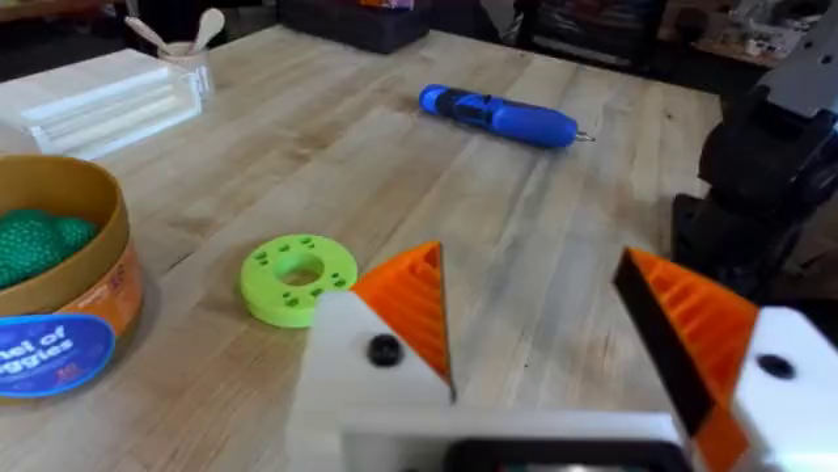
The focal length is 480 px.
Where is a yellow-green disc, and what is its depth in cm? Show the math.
Pixel: (301, 266)
Endpoints: (252, 314), (332, 240)
Size in the image = √((332 - 252)² + (314 - 240)²) = 109 px
Physical size ≈ 8.6 cm
Depth = focal length × physical size / size in the image = 480 × 8.6 / 109 = 37.9 cm
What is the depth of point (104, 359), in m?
0.29
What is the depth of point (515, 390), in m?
0.32
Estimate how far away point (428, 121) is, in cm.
63.0
